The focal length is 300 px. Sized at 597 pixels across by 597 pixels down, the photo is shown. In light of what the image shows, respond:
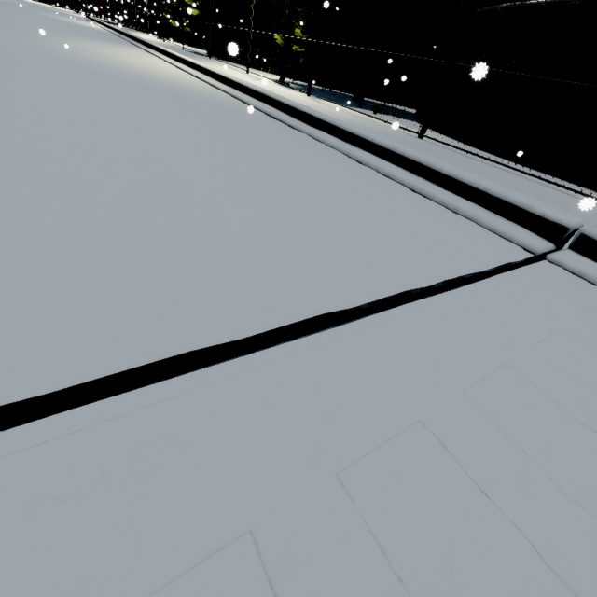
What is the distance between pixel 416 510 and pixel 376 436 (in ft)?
0.76

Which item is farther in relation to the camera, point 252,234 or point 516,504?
point 252,234

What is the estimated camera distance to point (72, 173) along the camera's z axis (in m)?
2.17

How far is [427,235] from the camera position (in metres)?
2.63

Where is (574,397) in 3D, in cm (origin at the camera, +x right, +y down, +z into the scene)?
(129, 47, 140)

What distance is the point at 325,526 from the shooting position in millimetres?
805

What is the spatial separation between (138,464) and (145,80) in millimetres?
8082

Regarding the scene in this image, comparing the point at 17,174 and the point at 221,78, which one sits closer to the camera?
the point at 17,174

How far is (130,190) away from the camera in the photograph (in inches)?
84.5

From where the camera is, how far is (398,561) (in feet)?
2.57

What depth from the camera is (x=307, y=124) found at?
18.8 feet

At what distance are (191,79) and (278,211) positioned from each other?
334 inches

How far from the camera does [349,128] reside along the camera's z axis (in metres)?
4.88

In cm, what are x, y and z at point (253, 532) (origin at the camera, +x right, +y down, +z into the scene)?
(-12, 60, 76)

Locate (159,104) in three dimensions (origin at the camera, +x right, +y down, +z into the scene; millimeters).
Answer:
(-2210, -3103, 4762)

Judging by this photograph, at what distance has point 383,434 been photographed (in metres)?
1.06

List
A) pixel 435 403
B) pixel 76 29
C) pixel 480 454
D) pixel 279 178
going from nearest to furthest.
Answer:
1. pixel 480 454
2. pixel 435 403
3. pixel 279 178
4. pixel 76 29

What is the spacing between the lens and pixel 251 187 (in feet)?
8.91

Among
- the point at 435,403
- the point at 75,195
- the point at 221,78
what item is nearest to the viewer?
the point at 435,403

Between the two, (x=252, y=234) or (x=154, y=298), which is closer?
(x=154, y=298)

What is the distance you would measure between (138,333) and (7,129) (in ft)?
9.32

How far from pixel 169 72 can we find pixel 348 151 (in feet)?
24.6

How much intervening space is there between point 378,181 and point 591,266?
226 centimetres
